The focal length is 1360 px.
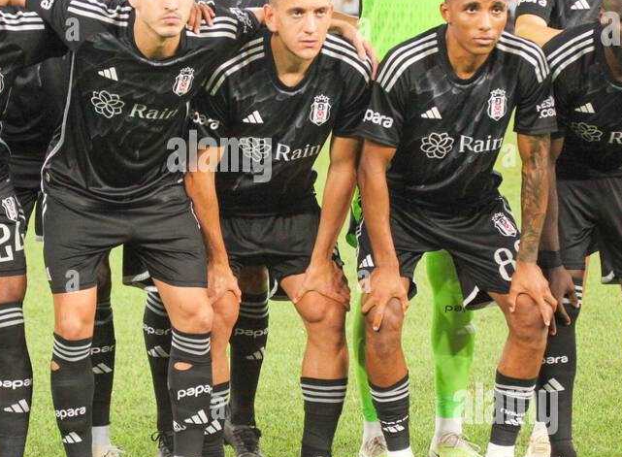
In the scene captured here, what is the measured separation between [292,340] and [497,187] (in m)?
2.92

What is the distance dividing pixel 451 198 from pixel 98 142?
1.47 metres

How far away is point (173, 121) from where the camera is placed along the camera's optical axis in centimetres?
534

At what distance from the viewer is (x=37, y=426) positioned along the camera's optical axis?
6586mm

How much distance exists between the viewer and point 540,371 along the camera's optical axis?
5.70 metres

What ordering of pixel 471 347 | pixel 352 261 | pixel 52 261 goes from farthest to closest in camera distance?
pixel 352 261 > pixel 471 347 > pixel 52 261

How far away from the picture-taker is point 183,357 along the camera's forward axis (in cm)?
533

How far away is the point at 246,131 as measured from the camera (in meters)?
5.50

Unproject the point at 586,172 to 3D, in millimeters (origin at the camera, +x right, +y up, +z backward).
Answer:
(1150, 237, -5782)

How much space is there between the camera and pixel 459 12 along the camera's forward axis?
17.5ft

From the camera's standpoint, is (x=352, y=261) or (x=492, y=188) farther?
(x=352, y=261)

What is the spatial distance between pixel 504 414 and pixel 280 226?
1178 millimetres

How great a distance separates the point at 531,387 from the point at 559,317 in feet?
1.05

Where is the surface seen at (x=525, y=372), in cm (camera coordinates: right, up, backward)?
(86, -58, -556)

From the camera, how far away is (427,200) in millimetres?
5657

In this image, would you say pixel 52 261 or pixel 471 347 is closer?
pixel 52 261

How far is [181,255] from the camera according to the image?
534 centimetres

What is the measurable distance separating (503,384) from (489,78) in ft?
4.07

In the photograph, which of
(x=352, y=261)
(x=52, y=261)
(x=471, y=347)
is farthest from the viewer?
(x=352, y=261)

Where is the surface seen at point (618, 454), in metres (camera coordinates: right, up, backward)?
(1.35, -1.00, -6.12)

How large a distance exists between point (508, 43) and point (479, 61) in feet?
0.48

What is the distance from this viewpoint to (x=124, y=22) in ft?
17.2
